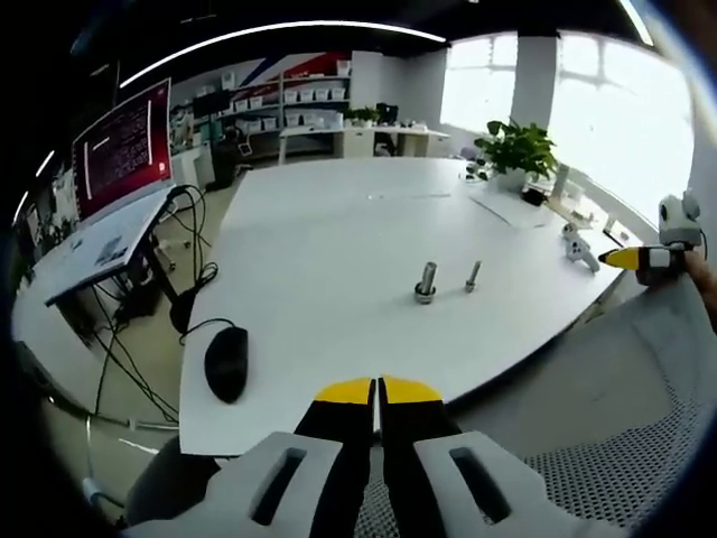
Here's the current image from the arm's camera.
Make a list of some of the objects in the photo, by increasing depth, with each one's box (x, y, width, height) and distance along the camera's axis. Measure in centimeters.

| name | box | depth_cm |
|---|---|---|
| black computer mouse | [204, 327, 44, 77] | 24.2 |
| metal bolt | [415, 262, 22, 42] | 36.9 |
| white desk | [180, 158, 440, 297] | 43.5 |
| green potted plant | [468, 120, 90, 73] | 82.0 |
| white desk | [279, 126, 171, 39] | 270.3 |
| white storage bin | [283, 90, 15, 14] | 381.8 |
| white storage bin | [300, 89, 14, 13] | 388.5 |
| white storage bin | [246, 120, 16, 13] | 399.6 |
| white storage bin | [330, 87, 16, 14] | 401.9 |
| white storage bin | [262, 118, 15, 13] | 405.7 |
| white storage bin | [286, 113, 14, 15] | 415.2 |

